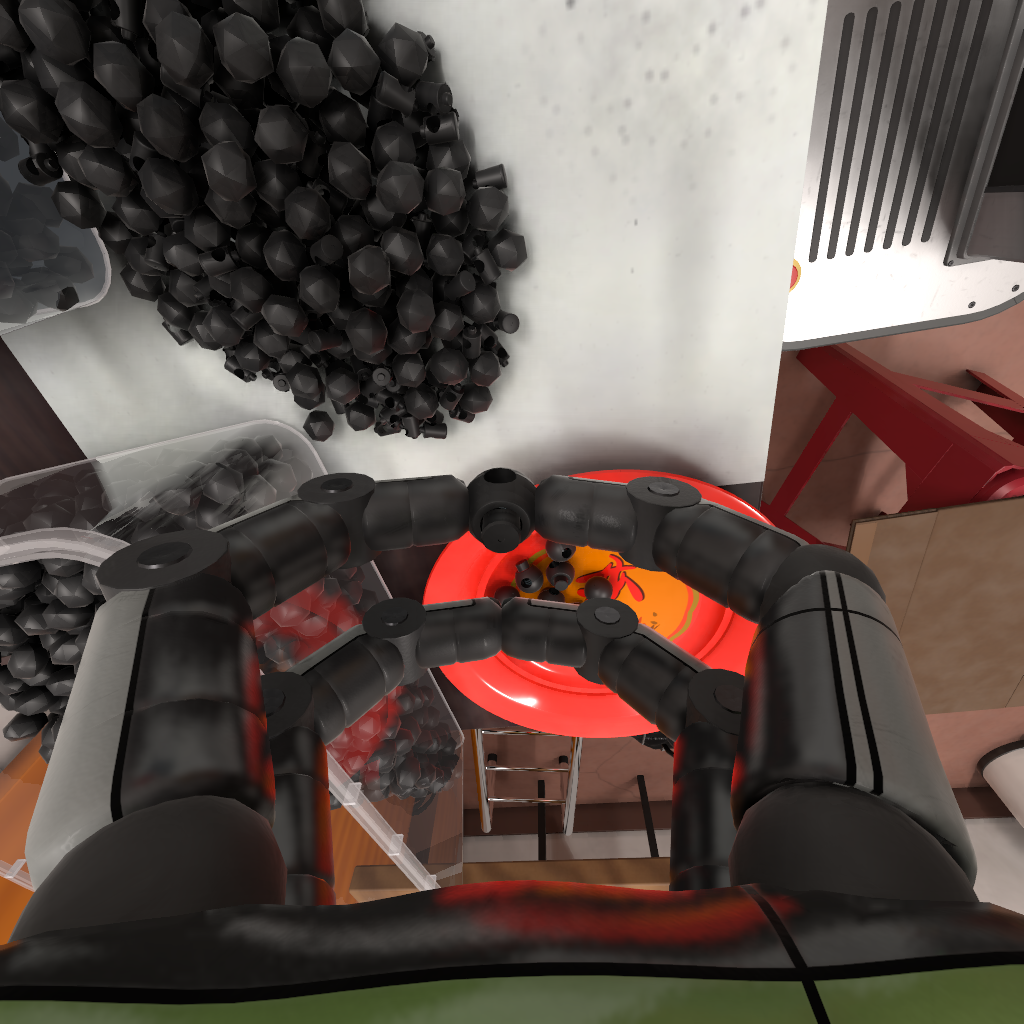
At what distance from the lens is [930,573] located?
0.615 meters

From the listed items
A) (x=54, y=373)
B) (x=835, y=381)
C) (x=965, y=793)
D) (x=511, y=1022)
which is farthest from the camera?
(x=965, y=793)

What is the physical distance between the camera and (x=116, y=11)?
5.99 inches

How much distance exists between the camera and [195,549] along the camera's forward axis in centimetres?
7.6

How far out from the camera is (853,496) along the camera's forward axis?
1.074 m

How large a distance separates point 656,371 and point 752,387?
52mm

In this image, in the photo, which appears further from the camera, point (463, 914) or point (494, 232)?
point (494, 232)

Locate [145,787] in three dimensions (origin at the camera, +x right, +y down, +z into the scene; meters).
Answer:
(-0.032, 0.024, 0.041)

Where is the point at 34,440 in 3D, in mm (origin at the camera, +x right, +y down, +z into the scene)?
(-288, -43, 282)

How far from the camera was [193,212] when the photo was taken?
0.181 metres

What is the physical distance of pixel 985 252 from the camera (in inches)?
21.70

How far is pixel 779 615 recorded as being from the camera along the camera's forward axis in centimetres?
6.7

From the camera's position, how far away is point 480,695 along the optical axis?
354 millimetres

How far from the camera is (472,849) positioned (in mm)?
1843

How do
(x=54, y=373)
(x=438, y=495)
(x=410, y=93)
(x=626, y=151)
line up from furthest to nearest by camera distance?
(x=54, y=373)
(x=626, y=151)
(x=410, y=93)
(x=438, y=495)

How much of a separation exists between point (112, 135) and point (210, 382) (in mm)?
114

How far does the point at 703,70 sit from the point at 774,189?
0.053 m

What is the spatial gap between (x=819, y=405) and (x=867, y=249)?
1.396 ft

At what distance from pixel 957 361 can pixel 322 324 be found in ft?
3.900

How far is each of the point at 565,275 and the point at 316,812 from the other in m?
0.222

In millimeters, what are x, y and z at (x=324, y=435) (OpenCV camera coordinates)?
(-101, -41, 253)

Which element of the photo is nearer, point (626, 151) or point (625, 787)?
point (626, 151)
